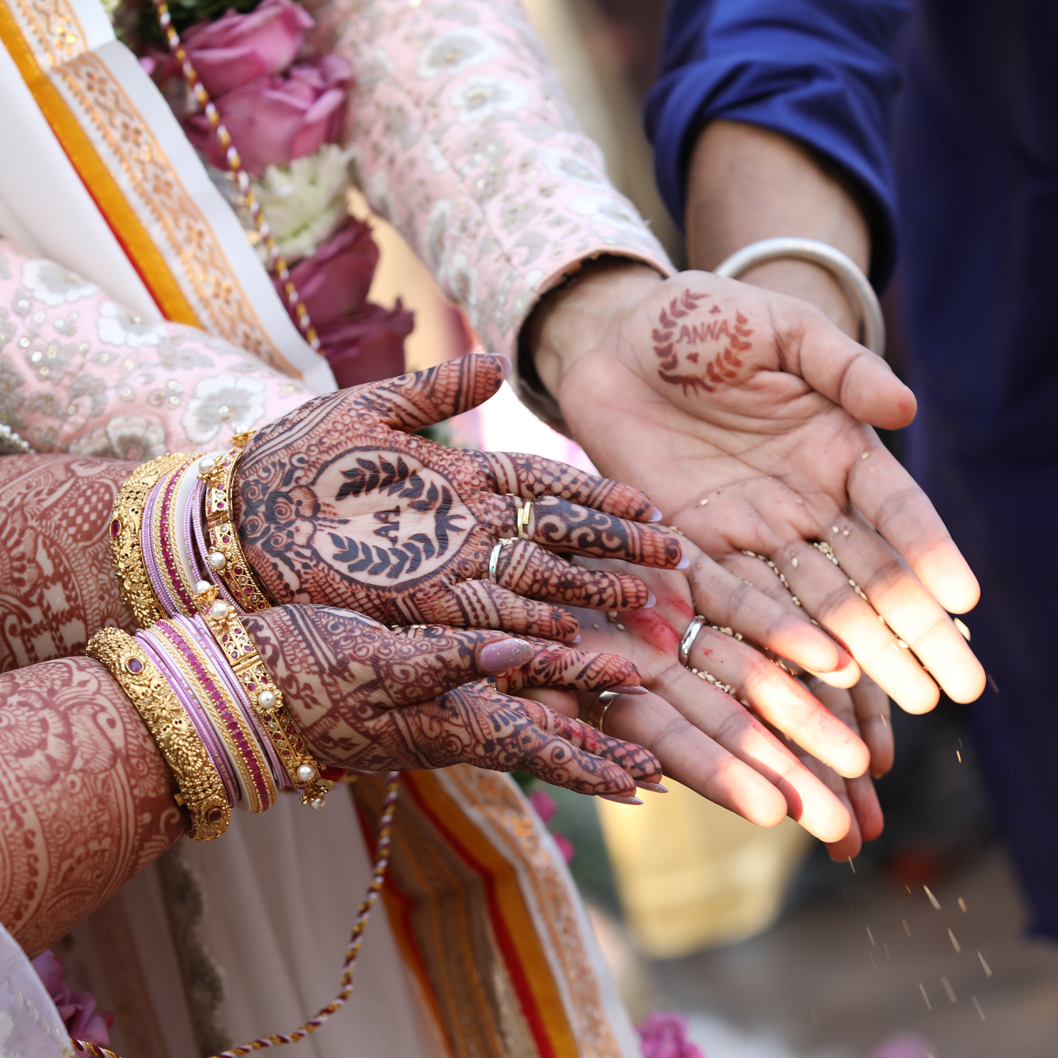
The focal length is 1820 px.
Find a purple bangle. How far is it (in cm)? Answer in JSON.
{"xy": [191, 709], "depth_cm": 54.5}
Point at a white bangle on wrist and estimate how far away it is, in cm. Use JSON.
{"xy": [829, 263], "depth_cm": 75.9}
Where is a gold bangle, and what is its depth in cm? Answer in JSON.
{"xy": [167, 730], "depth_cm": 54.4}
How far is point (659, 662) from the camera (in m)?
0.633
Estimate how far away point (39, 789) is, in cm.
52.3
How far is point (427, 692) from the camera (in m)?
0.551
